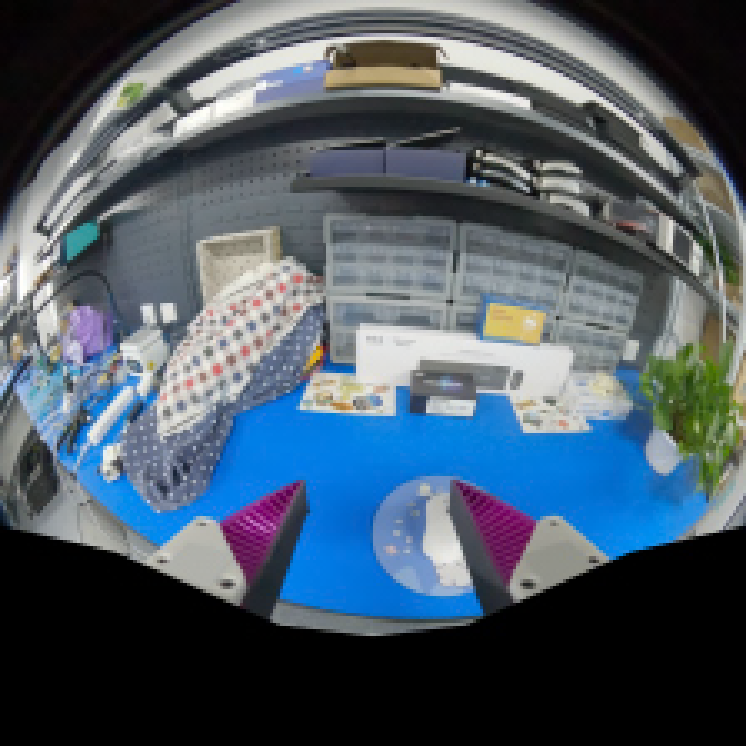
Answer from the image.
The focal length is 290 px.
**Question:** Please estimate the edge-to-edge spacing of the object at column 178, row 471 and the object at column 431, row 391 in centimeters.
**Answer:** 22.8 cm

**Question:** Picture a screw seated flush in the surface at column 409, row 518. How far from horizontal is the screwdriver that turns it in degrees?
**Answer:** 89 degrees

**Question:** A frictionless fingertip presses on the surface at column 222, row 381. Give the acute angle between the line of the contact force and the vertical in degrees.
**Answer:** 88 degrees

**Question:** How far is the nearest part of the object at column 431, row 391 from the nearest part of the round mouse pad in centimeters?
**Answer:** 16.5 cm

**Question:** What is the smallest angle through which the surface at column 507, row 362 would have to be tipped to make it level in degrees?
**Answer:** 88 degrees

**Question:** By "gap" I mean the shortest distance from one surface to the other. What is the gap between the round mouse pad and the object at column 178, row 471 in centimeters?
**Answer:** 27.6 cm

